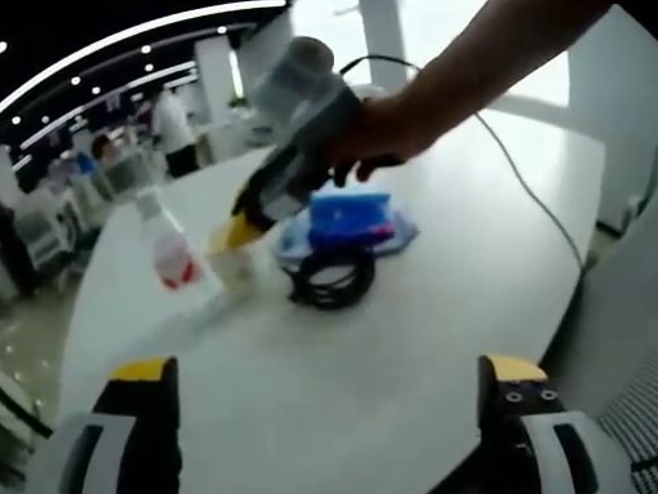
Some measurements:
how far away is the paper cup at <232, 265> from the camera in this shot
No need to be exact. Tell me briefly. Answer: 31cm from the camera.
What's the camera's distance to pixel <288, 155>? No need to be exact. Tell me briefly. Answer: Somewhere near 23cm.
is pixel <376, 14> more distant from the lens than pixel <226, 63>
Return a boolean. Answer: false
Give me the direct distance from the paper cup at <232, 265> to pixel <376, 14>. No need to be exact. Tell me briefly. Answer: 341cm or so.
Tell me if pixel <521, 437> is beyond 3cm from the camera. Return a boolean. Answer: true
So which is further, pixel <136, 218> or pixel <351, 232>? Tell me briefly. Answer: Pixel <136, 218> sits farther back.
Along the viewing direction, how far away is pixel <209, 390>? No need to be exact. Tell me briefly. Answer: The camera is 24cm from pixel <209, 390>.
